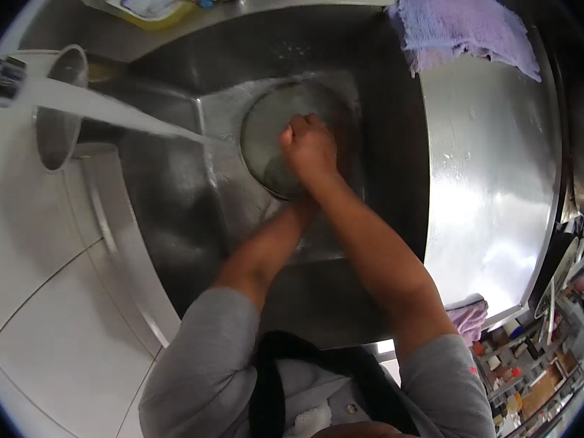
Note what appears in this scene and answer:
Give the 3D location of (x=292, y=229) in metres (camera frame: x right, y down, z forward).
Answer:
(0.001, 0.019, 0.396)

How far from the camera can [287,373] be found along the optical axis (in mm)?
187

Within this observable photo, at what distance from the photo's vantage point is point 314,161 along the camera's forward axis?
0.322m

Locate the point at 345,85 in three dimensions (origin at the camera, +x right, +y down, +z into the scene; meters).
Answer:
(0.126, -0.314, 0.450)

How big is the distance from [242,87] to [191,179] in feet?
0.833

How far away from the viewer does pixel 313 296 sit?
2.043ft

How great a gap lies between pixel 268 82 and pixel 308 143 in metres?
0.270

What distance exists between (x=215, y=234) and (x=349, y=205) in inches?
14.86

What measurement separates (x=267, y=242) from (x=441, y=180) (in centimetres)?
26.5

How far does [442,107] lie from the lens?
0.199m

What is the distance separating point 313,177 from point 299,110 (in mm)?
245

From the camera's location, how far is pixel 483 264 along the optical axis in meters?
0.279

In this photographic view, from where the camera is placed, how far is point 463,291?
0.976 ft

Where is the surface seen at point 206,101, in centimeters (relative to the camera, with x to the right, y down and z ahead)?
(-21.4, -29.5, 47.8)

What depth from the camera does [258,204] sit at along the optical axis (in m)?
0.635

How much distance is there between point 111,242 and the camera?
287 millimetres

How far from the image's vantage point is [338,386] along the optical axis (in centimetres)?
17.6
